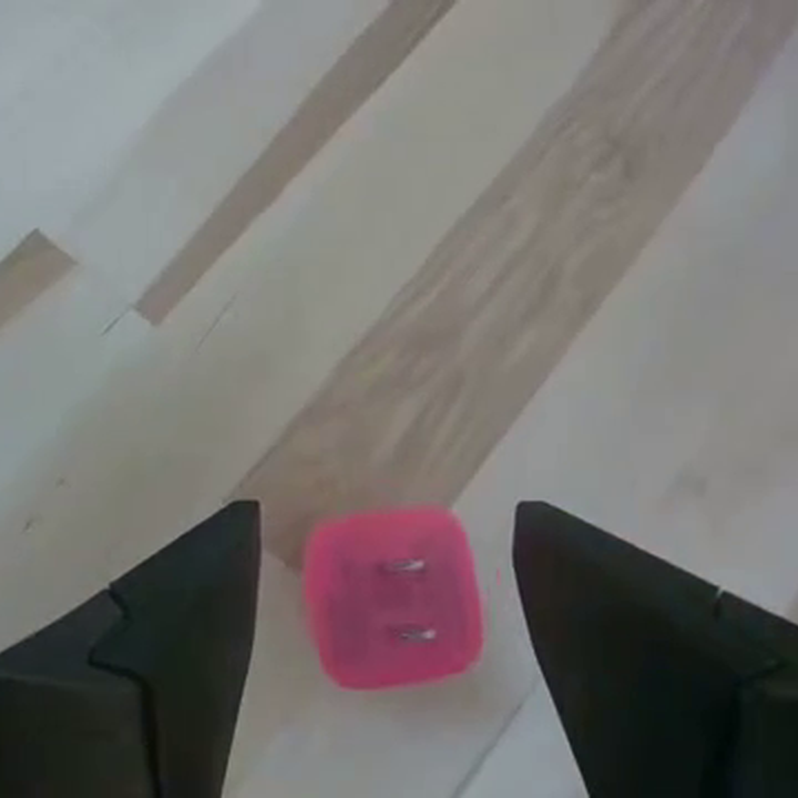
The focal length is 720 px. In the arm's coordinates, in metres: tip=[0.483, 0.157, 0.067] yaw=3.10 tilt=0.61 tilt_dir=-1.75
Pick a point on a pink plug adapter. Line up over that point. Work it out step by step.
Pink plug adapter: at (391, 573)
Where the gripper would land: (354, 540)
Offset right in the image ~ 0.007 m
Offset up in the image ~ -0.007 m
Image right, in the arm's axes = (cos(yaw), sin(yaw)) = (cos(3.10), sin(3.10)) = (-0.999, 0.042)
Image up, in the arm's axes = (-sin(yaw), cos(yaw)) = (-0.042, -0.999)
Move = offset right * image right + offset up * image up = 0.007 * (-0.999, 0.042) + (-0.007) * (-0.042, -0.999) = (-0.007, 0.007) m
New position = tip + move = (0.483, 0.157) + (-0.007, 0.007) = (0.476, 0.164) m
Distance to move = sqrt((-0.007)**2 + 0.007**2) = 0.010 m
Lined up already (within 0.02 m)? 0.010 < 0.02, so yes
